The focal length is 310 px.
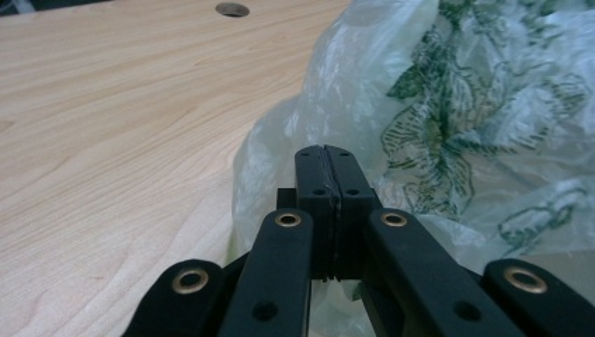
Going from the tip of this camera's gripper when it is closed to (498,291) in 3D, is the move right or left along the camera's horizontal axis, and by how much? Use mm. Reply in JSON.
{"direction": "right", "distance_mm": 28}

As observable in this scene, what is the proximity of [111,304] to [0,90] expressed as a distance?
0.773ft

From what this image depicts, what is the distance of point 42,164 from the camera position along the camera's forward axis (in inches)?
9.12

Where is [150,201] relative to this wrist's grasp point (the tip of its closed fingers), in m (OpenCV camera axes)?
(-0.120, 0.023, 0.116)

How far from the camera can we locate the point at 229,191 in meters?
0.24

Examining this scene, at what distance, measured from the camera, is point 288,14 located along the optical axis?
0.47 meters

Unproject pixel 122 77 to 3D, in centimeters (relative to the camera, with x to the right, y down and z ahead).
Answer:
(-17.9, -9.3, 31.0)

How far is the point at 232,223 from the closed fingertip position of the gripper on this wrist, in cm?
13.5

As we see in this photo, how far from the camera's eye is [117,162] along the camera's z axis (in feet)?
0.80

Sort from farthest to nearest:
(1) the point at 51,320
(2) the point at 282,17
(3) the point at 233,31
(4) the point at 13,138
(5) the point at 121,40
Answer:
(2) the point at 282,17, (3) the point at 233,31, (5) the point at 121,40, (4) the point at 13,138, (1) the point at 51,320

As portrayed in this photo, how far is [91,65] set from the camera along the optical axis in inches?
12.41

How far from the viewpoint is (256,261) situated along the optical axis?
0.201ft

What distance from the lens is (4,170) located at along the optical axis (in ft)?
0.73

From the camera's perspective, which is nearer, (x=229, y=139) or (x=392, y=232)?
(x=392, y=232)

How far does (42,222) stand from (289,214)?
0.21 meters

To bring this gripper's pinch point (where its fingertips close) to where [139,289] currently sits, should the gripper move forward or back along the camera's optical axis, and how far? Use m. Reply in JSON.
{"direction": "forward", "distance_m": 0.076}

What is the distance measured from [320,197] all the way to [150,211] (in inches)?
7.15

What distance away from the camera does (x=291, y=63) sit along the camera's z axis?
14.92 inches

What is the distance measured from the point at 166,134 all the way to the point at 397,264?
0.26 metres

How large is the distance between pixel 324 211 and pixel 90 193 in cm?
21.3

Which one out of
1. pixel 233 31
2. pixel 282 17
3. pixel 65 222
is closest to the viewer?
pixel 65 222

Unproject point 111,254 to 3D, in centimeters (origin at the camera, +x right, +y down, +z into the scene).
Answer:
(-12.2, 5.6, 19.8)

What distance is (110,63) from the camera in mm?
322

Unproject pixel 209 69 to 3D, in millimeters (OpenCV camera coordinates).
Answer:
(-100, -112, 344)

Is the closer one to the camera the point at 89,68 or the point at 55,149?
the point at 55,149

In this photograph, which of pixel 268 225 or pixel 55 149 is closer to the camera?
pixel 268 225
